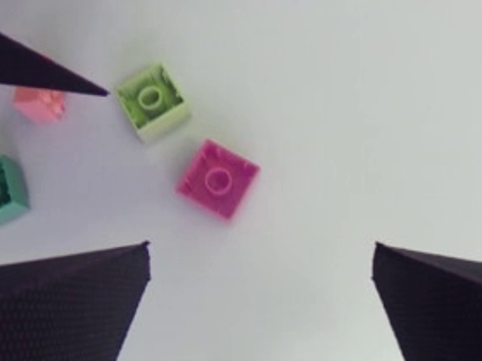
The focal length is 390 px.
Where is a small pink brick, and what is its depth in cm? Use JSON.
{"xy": [218, 178], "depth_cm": 19.7}
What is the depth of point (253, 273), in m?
0.199
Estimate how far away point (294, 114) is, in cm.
22.7
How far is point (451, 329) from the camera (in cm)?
7.1
